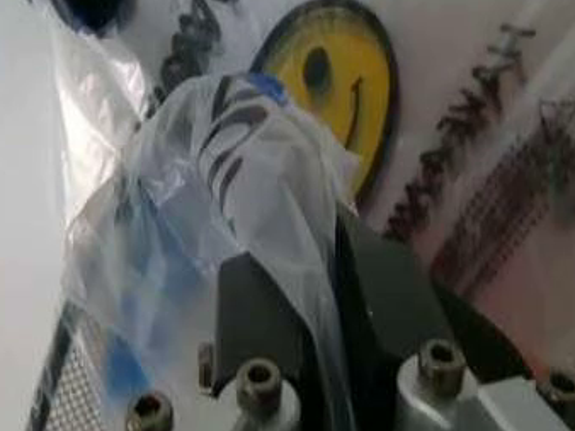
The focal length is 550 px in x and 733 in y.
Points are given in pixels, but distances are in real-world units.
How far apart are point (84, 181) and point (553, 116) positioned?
0.278 meters

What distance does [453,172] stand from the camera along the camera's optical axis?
1.061 feet

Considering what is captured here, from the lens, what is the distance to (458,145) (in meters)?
0.317

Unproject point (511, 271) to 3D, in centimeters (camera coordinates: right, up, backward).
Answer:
(13.0, -2.5, -33.2)

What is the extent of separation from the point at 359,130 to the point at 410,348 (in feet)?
0.773

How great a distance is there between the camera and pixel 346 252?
0.392 feet

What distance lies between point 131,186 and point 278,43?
165mm

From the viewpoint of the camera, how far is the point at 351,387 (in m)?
0.107

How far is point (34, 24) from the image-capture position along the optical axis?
1.134 feet

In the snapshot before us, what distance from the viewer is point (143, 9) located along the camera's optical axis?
1.034ft

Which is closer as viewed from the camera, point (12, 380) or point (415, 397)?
point (415, 397)

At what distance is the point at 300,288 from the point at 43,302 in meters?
0.363

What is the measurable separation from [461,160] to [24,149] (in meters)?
0.288

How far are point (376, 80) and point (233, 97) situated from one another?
184mm

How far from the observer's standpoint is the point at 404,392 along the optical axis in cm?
9.0

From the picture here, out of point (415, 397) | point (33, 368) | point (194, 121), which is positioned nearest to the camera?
point (415, 397)

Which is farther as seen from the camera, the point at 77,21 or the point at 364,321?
the point at 77,21

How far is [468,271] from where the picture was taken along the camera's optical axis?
1.113ft

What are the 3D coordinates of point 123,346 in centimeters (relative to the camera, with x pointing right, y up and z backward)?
(-6.0, -3.6, -19.7)

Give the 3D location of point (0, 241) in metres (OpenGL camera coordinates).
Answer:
(-0.217, -0.015, -0.402)

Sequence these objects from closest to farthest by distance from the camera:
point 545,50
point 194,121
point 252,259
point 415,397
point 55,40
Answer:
point 415,397
point 252,259
point 194,121
point 545,50
point 55,40

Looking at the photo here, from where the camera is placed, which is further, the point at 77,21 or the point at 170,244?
the point at 77,21

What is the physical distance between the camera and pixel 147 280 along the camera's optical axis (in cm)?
18.3
